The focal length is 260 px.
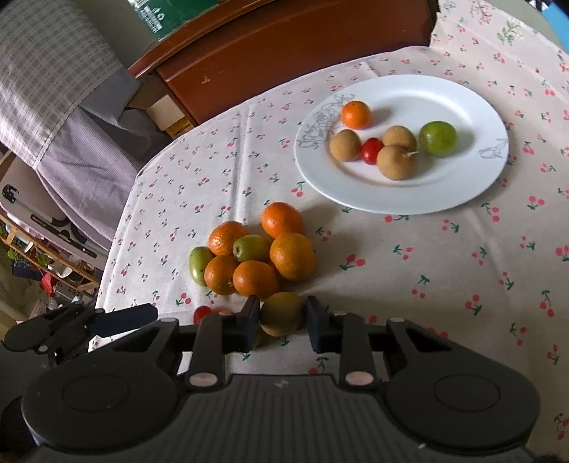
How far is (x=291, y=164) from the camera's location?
10.31 inches

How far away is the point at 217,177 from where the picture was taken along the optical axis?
0.309 meters

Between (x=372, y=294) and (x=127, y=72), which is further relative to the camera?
(x=127, y=72)

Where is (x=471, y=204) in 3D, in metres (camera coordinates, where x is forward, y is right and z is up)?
(0.155, 0.139, 0.026)

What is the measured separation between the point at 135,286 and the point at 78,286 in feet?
2.949

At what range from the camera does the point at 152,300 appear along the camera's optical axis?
0.246 m

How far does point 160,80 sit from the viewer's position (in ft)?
1.150

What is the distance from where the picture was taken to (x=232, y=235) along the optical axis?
0.686ft

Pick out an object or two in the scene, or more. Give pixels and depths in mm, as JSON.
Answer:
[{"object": "yellow-brown fruit", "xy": [281, 319], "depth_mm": 135}, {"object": "white plate", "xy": [462, 199], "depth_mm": 147}]

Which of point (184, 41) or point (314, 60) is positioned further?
point (314, 60)

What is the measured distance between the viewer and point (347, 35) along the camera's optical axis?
291 millimetres

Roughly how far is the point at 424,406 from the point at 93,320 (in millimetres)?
207

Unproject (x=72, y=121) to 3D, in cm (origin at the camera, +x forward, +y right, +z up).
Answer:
(41.6, -47.1, 26.5)

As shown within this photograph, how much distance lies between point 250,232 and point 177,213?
12.8cm

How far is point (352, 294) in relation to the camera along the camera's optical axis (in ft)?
0.542

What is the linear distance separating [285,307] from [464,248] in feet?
0.401

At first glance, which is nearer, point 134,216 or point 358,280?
point 358,280

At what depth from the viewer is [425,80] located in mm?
227
